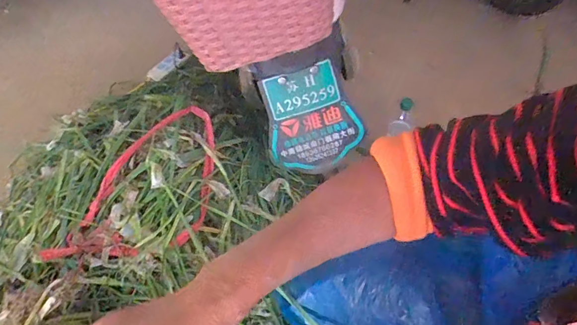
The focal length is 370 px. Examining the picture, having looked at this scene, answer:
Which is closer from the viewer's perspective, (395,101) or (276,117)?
(276,117)

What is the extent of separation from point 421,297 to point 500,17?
0.730 metres

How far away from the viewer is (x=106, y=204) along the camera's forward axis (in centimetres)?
72.1

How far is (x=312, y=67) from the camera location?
29.47 inches

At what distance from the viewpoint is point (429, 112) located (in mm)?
951

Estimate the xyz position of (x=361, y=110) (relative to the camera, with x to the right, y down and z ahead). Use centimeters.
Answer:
(22.0, -15.7, 113.2)

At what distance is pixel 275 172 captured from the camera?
0.852m

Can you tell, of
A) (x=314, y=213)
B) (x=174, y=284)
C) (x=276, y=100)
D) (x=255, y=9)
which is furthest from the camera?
(x=276, y=100)

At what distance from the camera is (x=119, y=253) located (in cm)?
68.3

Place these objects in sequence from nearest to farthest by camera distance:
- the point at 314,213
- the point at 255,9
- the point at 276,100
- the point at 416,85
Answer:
1. the point at 314,213
2. the point at 255,9
3. the point at 276,100
4. the point at 416,85

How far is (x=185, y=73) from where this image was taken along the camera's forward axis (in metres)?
1.153

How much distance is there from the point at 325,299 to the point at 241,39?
38.7 centimetres

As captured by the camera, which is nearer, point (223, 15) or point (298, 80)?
point (223, 15)

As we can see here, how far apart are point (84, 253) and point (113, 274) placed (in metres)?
0.068

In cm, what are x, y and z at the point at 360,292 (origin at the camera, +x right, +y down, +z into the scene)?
(8.3, 15.0, 43.1)

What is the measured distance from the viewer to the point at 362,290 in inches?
16.86

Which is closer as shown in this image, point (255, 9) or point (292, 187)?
point (255, 9)

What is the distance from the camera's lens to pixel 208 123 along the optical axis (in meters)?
0.799

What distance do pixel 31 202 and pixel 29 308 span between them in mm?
305

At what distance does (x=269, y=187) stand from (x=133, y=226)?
29.6 cm

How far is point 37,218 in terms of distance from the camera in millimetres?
743

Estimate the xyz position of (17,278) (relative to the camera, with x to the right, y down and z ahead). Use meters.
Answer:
(-0.523, 0.223, 0.720)

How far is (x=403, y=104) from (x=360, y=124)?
0.193 meters
